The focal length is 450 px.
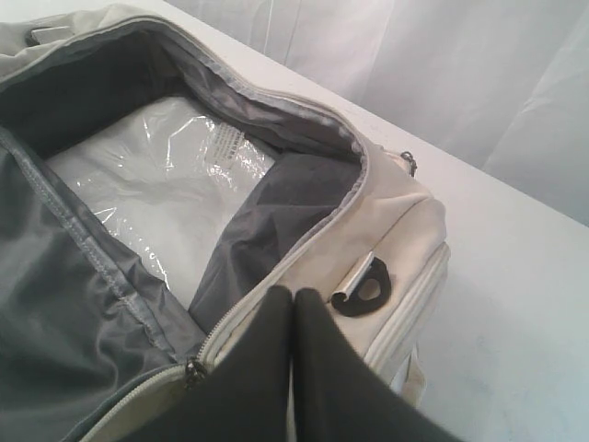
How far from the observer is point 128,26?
0.455m

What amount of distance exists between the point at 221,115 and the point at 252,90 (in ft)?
0.214

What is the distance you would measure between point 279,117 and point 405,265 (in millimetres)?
180

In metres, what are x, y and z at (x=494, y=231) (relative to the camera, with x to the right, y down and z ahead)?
(0.275, 0.041, 0.625)

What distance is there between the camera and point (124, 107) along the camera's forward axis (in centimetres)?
49.0

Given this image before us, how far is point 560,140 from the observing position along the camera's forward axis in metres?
0.699

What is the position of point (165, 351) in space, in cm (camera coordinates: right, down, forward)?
(-7.8, 9.1, 27.6)

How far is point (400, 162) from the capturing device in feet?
1.321

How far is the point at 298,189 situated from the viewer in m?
0.372

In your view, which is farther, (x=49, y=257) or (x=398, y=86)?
(x=398, y=86)

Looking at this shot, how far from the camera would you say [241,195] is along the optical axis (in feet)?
1.477

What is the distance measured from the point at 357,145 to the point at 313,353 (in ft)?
0.975

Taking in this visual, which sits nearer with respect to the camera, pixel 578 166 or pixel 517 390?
pixel 517 390

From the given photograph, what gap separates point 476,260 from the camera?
58.0 centimetres

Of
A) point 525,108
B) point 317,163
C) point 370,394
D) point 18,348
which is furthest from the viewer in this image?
point 525,108

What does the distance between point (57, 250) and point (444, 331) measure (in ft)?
1.275

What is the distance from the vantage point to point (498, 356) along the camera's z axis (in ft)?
1.605

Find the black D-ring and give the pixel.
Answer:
(363,290)
